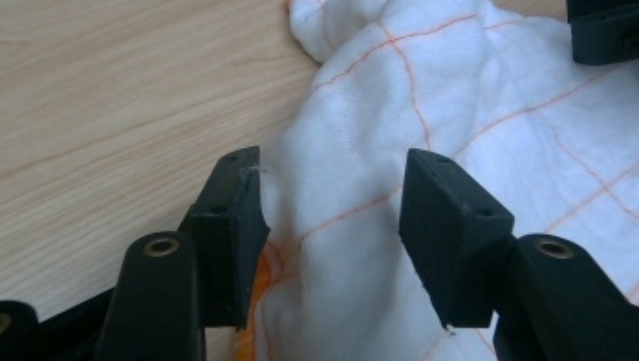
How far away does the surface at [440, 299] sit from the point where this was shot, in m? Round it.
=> 0.08
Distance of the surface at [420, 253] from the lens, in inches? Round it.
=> 4
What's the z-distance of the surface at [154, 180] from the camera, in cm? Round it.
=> 14
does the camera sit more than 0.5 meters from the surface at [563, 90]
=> no
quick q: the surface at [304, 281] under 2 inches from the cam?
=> no
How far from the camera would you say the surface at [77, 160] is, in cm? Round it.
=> 14
